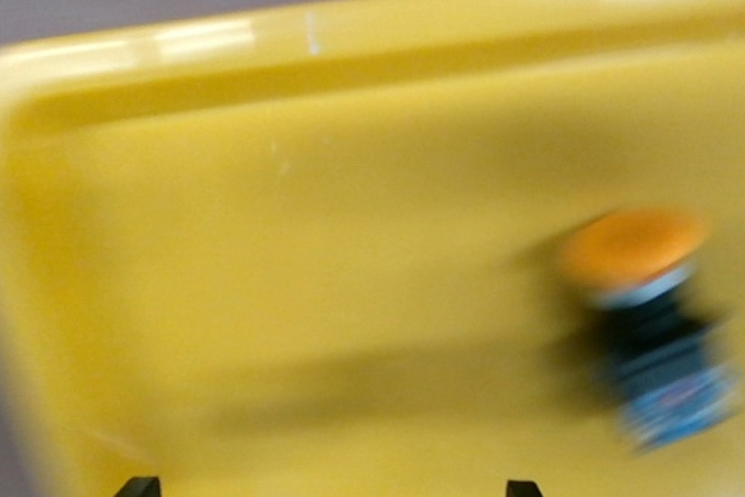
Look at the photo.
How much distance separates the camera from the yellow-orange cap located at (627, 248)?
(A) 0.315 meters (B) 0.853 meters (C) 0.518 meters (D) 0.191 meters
(D) 0.191 meters
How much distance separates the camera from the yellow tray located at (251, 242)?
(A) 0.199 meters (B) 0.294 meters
(A) 0.199 meters
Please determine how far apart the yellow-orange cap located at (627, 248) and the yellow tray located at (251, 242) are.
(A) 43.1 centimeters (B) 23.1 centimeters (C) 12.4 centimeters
(C) 12.4 centimeters
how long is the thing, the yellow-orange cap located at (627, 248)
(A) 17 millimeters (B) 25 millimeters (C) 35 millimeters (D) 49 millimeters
(D) 49 millimeters
